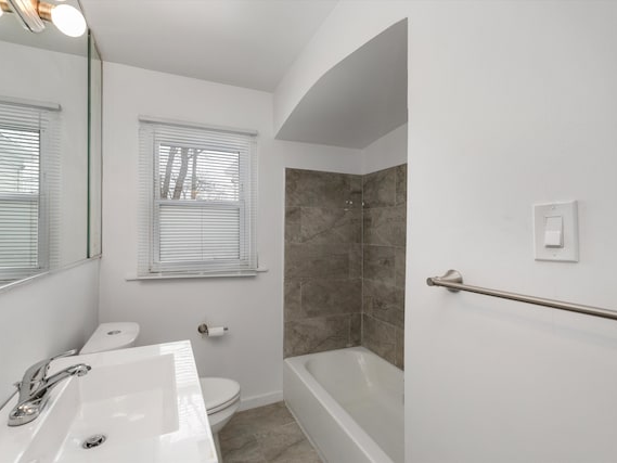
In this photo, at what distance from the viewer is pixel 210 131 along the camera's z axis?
7.40 ft

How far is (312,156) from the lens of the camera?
2.56m

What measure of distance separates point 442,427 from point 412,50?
49.7 inches

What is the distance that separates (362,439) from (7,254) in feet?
5.26

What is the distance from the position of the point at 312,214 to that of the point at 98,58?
5.73ft

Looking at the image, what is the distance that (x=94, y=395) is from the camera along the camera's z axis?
104 centimetres

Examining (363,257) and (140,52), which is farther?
(363,257)

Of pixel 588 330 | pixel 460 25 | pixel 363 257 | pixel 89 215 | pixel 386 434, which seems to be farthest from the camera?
pixel 363 257

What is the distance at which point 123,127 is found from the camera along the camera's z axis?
2.03 metres

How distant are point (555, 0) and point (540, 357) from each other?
80 centimetres

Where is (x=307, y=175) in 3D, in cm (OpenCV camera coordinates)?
(-1, -47, 251)

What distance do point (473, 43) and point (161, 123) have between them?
1.95 meters

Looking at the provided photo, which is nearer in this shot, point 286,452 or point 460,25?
point 460,25

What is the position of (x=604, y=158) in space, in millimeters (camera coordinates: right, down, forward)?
(575, -141, 590)

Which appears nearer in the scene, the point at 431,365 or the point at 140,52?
the point at 431,365

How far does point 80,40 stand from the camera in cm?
152

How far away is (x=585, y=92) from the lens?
62 cm

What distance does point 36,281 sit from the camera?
1041 mm

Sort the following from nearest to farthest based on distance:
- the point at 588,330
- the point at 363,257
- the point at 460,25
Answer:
the point at 588,330, the point at 460,25, the point at 363,257

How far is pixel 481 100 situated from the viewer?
835 millimetres

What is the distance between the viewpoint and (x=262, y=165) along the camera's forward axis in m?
2.39

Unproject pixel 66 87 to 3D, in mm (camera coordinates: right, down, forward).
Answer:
(-1061, -632, 1336)

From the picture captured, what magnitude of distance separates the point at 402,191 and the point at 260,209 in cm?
108
